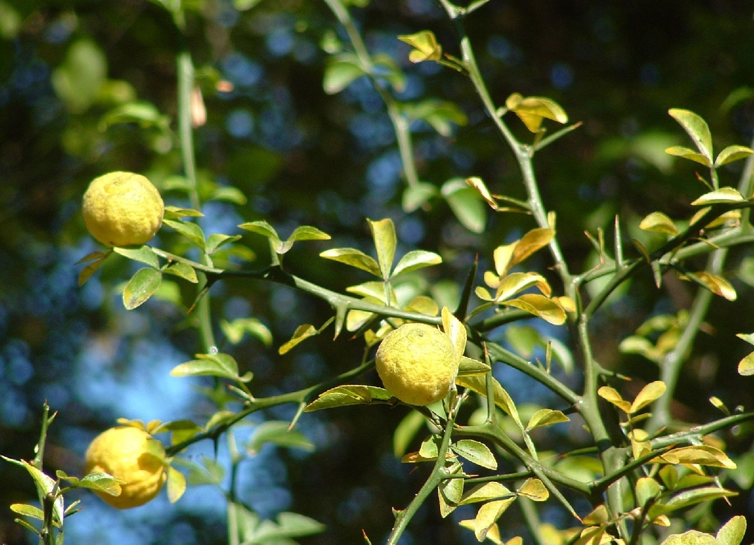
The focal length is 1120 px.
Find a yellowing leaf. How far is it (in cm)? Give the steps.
Position in the image: (699, 456)
Endpoints: (660, 455), (735, 462)
Apparent size = sqrt((735 - 660)**2 + (462 - 455)**2) = 75 px
Real size ~ 3.4 cm
Distance = focal length * real size / apparent size = 1120 * 3.4 / 75 = 50.8 cm
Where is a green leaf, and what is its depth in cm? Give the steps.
Position in the image: (349, 397)
Endpoints: (306, 405), (389, 392)
Apparent size = sqrt((389 - 306)**2 + (405 - 392)**2) = 84 px
Real size ~ 3.8 cm
Distance = focal length * real size / apparent size = 1120 * 3.8 / 84 = 50.7 cm
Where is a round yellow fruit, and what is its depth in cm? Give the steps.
Position in the image: (128, 464)
Endpoints: (105, 431), (153, 498)
Apparent size = sqrt((153 - 105)**2 + (498 - 431)**2) = 82 px
Real size ~ 4.5 cm
Distance = focal length * real size / apparent size = 1120 * 4.5 / 82 = 61.5 cm
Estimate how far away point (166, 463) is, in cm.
61.4
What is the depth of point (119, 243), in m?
0.570
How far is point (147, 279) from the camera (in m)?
0.565
